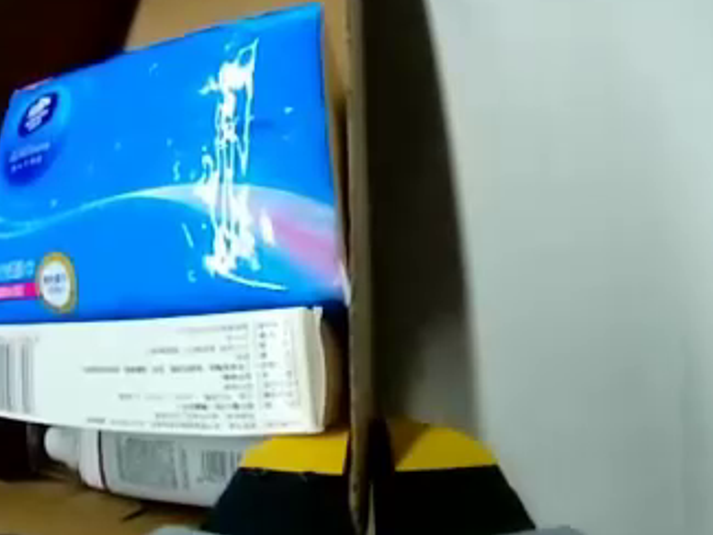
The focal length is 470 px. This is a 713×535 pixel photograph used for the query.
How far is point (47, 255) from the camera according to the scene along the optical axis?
0.388 ft

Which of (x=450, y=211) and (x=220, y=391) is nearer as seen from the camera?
(x=220, y=391)

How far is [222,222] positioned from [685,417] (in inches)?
7.03

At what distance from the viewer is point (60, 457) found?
138 mm

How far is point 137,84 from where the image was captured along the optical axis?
0.421 feet

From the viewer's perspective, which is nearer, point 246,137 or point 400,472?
point 400,472

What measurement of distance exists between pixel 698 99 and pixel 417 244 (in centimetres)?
15.7

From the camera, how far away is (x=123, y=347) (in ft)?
0.34

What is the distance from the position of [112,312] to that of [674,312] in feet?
0.63

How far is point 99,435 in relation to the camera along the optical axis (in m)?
0.13

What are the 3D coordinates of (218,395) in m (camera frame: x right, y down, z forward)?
(-0.031, 0.029, 0.098)

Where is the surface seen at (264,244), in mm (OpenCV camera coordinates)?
(-23, -5, 113)

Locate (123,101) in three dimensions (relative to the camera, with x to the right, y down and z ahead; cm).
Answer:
(-7.5, -5.1, 12.7)

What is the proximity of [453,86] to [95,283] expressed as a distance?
0.15 metres

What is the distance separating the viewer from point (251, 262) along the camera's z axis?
0.11 m

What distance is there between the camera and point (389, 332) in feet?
0.53

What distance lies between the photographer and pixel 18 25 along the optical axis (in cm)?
14.5

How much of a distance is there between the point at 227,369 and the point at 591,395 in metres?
0.13

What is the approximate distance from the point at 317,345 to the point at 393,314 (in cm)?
6.9

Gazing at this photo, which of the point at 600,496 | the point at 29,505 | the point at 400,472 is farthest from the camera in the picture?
the point at 600,496

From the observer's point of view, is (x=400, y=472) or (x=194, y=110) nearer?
(x=400, y=472)

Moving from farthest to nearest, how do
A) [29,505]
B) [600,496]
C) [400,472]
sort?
[600,496]
[29,505]
[400,472]

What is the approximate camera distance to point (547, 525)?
140 mm
